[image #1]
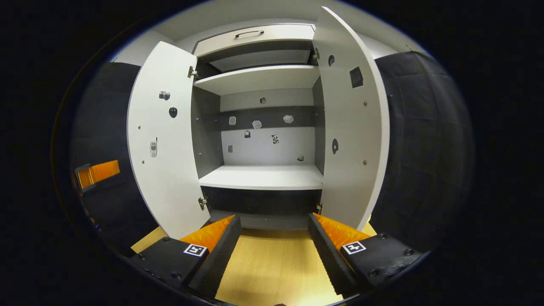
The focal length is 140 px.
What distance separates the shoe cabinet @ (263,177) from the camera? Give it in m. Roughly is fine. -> ~0.52m.
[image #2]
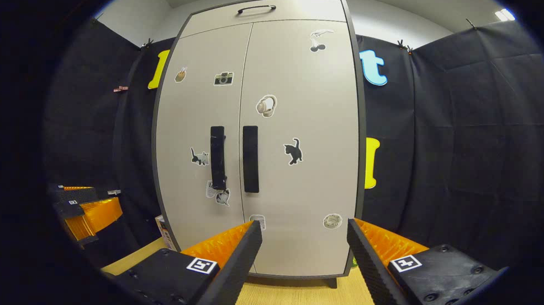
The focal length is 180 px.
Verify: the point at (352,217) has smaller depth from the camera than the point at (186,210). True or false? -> True.
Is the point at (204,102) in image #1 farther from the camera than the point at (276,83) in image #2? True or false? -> True.
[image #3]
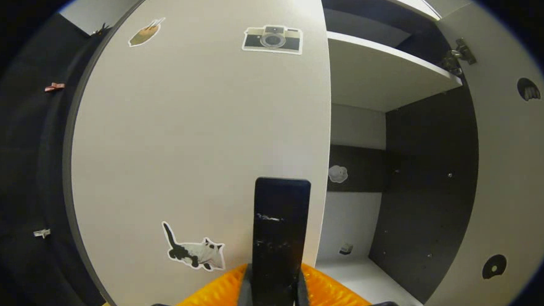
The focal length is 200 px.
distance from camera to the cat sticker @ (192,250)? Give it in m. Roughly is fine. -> ~0.13m.
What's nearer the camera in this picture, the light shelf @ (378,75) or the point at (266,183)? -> The point at (266,183).
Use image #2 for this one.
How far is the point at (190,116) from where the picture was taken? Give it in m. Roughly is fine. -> ~0.39m.
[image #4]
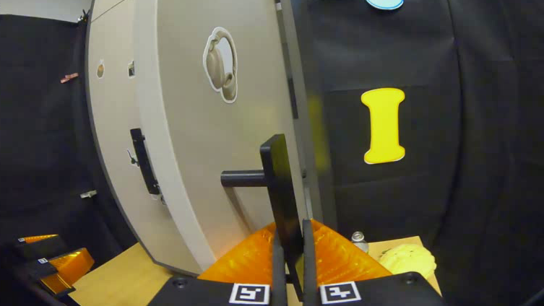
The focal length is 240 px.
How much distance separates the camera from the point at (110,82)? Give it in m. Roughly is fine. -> ~0.22m.
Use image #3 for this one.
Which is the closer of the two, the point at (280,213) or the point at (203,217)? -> The point at (280,213).
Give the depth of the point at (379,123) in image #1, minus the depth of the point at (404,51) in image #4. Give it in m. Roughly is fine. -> -0.45m.
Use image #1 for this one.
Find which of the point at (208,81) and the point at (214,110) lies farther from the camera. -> The point at (214,110).
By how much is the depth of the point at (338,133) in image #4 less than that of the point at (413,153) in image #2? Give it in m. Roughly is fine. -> 0.15m.
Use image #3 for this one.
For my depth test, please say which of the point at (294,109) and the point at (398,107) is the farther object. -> The point at (398,107).
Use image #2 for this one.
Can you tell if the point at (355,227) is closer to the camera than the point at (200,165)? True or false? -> True.
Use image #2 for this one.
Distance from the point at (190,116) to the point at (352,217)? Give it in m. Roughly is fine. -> ~0.47m.
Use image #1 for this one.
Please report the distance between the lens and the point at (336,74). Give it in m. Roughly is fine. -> ~0.21m.
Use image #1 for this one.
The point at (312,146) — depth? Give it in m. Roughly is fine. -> ~0.65m.
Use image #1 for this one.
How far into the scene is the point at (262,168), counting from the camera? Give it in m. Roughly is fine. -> ~0.63m.
